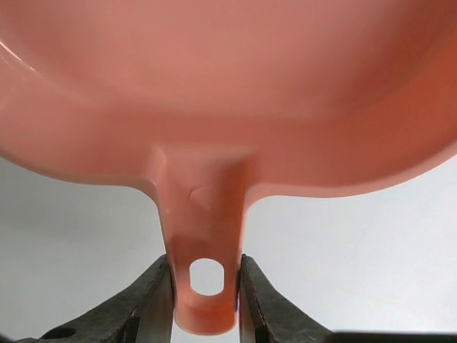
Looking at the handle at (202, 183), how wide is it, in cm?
2.5 cm
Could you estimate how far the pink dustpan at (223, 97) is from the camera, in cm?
12.0 cm
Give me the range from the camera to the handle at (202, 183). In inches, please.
4.6 in
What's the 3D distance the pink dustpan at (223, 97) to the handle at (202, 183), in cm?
2.9 cm
